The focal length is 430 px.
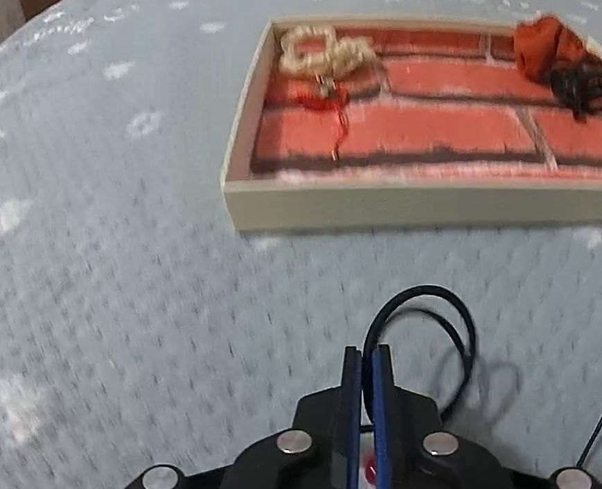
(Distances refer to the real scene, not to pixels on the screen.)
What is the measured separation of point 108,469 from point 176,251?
0.122 m

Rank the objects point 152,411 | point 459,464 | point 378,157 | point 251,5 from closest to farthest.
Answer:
1. point 459,464
2. point 152,411
3. point 378,157
4. point 251,5

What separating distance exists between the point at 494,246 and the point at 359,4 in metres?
0.407

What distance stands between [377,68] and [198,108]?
0.155 m

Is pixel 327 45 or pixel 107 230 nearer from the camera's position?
pixel 107 230

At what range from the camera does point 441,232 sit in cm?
22.5

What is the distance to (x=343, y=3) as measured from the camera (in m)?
0.487

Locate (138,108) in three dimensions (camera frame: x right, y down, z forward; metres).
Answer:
(-0.144, -0.117, 0.342)

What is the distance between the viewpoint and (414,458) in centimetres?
7.3

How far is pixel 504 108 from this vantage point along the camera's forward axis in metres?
0.298

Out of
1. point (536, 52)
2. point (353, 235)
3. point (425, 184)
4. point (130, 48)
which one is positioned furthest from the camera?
point (130, 48)

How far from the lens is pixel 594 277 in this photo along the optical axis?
19.5cm

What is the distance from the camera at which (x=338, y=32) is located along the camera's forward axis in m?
0.363

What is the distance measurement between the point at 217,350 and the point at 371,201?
105 mm

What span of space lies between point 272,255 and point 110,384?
107mm

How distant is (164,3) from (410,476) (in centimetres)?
68.9

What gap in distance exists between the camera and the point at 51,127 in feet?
1.123

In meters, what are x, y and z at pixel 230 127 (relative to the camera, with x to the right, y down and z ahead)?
(-0.053, -0.086, 0.306)

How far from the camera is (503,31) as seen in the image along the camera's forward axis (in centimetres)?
34.7

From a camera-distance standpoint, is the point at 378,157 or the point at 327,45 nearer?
the point at 378,157

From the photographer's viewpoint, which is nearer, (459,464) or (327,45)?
(459,464)

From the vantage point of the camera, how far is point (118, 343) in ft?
0.646

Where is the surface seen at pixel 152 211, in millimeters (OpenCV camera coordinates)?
(-93, -20, 254)
